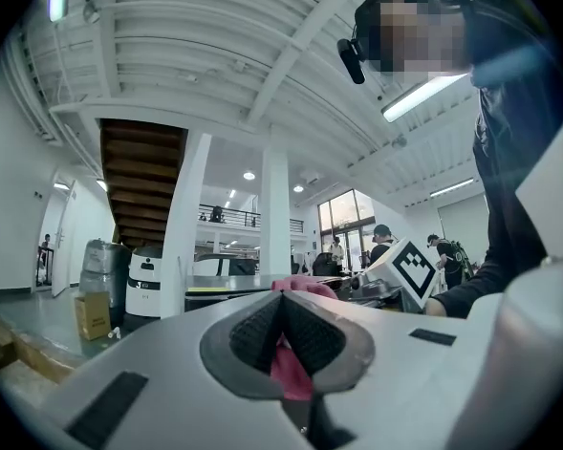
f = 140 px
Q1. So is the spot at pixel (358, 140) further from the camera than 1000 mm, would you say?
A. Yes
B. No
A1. A. Yes

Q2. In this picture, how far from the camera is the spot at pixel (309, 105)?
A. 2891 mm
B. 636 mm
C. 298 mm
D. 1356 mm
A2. D. 1356 mm

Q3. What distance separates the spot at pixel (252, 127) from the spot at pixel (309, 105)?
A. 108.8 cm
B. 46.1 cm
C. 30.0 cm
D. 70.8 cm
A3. D. 70.8 cm

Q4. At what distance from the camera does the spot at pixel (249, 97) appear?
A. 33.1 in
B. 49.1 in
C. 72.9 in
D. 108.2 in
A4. B. 49.1 in

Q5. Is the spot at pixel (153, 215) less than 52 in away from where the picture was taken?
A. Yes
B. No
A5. B. No

